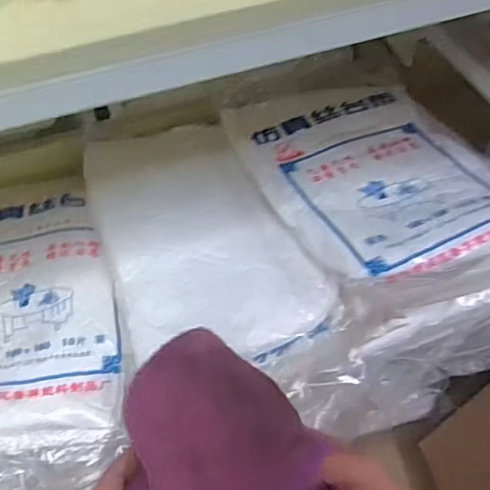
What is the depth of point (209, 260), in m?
0.594
